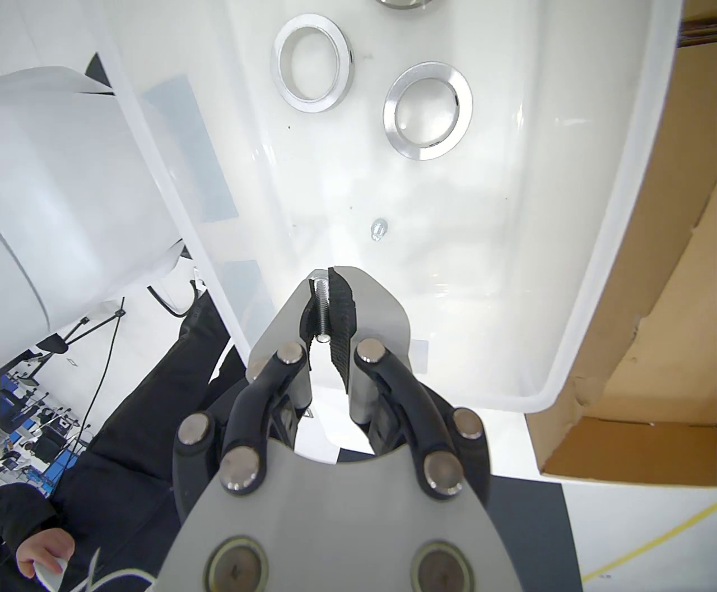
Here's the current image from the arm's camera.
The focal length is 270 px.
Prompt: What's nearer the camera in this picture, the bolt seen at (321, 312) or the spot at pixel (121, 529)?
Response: bolt seen at (321, 312)

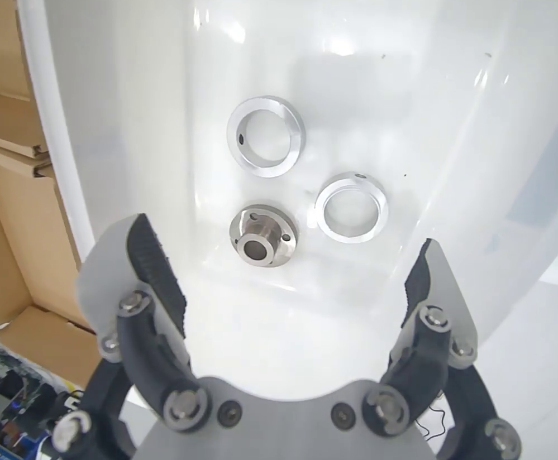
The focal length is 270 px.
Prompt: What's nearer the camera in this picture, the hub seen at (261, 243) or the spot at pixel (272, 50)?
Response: spot at pixel (272, 50)

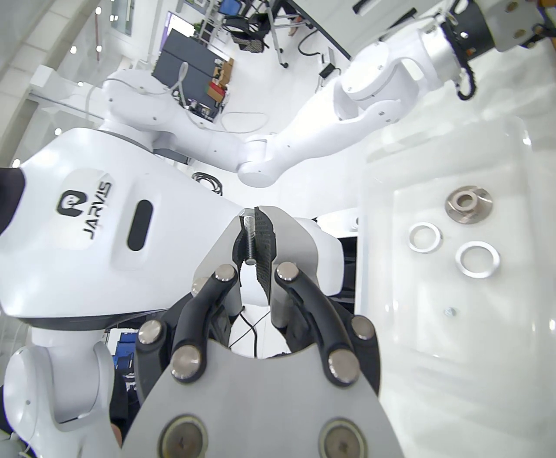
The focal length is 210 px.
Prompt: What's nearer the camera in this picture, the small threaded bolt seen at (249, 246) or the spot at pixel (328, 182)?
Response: small threaded bolt seen at (249, 246)

